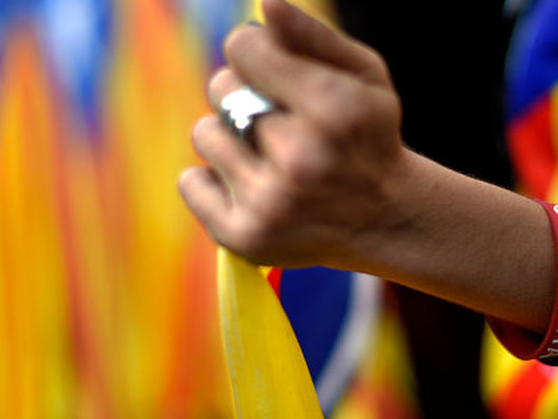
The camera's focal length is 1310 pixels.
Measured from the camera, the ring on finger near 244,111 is 0.47 m away.
